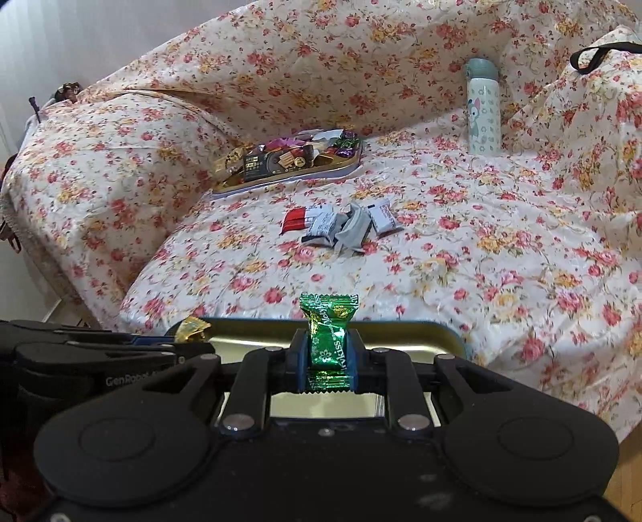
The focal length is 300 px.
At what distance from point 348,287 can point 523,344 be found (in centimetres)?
18.4

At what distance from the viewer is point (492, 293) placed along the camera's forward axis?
0.259 meters

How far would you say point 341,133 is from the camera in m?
0.536

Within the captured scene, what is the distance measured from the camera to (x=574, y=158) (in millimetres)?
308

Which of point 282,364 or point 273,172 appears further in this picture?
point 273,172

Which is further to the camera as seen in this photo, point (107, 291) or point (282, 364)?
point (107, 291)

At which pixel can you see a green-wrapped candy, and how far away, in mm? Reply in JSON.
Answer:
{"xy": [327, 333], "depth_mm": 133}

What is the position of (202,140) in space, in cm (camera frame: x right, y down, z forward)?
(-28.7, -27.9, 60.1)

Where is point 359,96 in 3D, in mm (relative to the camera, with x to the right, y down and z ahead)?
(63, -342, 546)

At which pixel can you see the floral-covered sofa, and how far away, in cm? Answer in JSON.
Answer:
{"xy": [482, 249], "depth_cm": 30.5}

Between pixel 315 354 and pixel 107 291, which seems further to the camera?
pixel 107 291

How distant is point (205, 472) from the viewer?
4.0 cm

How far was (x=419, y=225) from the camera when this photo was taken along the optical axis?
1.204 feet

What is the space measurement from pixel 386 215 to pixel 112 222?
45.8 centimetres

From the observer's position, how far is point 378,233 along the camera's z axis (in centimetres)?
36.1

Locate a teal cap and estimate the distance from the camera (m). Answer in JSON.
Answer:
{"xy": [481, 68], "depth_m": 0.400}

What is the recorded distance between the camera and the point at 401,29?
1.318 ft

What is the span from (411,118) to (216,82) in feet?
1.417

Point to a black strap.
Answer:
[602,52]

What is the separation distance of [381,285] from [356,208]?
118 mm

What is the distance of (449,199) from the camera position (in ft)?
1.295
